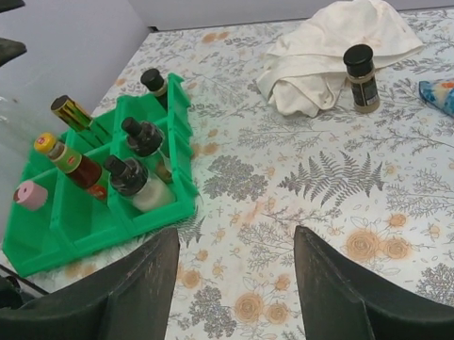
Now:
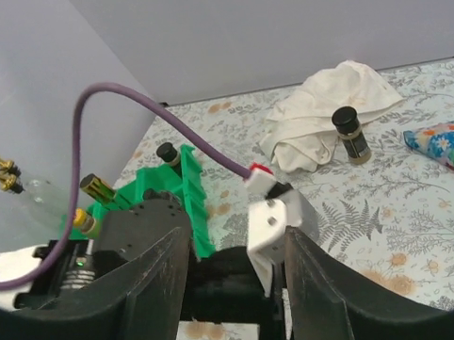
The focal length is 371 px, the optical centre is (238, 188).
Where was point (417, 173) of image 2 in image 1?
[429, 129]
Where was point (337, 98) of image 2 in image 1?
[350, 36]
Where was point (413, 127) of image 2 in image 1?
[430, 78]
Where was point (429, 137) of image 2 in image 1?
[449, 89]
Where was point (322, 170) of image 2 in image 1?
[323, 116]
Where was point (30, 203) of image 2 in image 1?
out of view
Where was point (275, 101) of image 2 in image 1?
[278, 35]
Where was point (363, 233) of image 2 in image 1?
[361, 188]
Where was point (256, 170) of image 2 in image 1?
moved
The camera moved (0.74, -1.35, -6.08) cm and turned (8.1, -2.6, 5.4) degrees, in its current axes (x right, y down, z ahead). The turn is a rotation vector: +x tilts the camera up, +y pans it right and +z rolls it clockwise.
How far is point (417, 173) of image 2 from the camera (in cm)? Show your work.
In image 1: (429, 129)
Lens distortion: small
Corrected for the turn = (429, 129) rotated by (-8.1, 2.6, -5.4) degrees = (443, 163)
Shift in x = 443 - 417 = 26 px
Pixels from centre = 443 - 238 = 205 px
Depth = (focal length * move right - pixels from centre * move ahead) / shift = (371 * 0.74 - 205 * (-6.08)) / 26 = (274.54 - (-1246.4)) / 26 = 1520.94 / 26 = 58.5 cm
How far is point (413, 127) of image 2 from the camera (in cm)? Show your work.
In image 1: (430, 78)
Lens distortion: small
Corrected for the turn = (430, 78) rotated by (-8.1, 2.6, -5.4) degrees = (436, 113)
Shift in x = 436 - 413 = 23 px
Pixels from centre = 436 - 238 = 198 px
Depth = (focal length * move right - pixels from centre * move ahead) / shift = (371 * 0.74 - 198 * (-6.08)) / 23 = (274.54 - (-1203.84)) / 23 = 1478.38 / 23 = 64.3 cm
